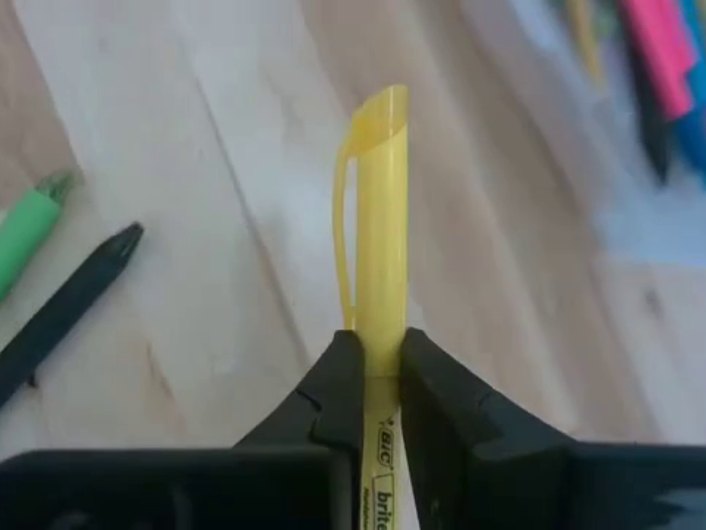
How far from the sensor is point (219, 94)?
0.157m

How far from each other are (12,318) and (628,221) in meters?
0.203

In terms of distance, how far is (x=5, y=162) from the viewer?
0.134 metres

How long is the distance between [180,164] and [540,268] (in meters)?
0.139

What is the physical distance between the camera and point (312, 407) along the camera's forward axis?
69 mm

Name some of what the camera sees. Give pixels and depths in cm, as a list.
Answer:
- black pen [19, 354]: 12.5 cm

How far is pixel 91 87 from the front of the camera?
0.472 feet

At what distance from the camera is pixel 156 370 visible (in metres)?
0.142

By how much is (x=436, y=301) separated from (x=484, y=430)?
0.368ft

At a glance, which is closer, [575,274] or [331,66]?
[331,66]

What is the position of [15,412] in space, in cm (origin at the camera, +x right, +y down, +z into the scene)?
(-9.5, 4.2, 12.9)

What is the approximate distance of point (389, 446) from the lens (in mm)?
94

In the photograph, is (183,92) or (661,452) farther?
(183,92)

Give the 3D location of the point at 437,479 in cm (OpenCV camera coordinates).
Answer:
(1.2, 3.1, 6.9)

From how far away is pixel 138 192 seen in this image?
145 millimetres

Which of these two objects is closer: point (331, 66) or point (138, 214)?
point (138, 214)

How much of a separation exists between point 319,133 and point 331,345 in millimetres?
93

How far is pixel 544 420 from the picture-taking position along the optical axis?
184mm
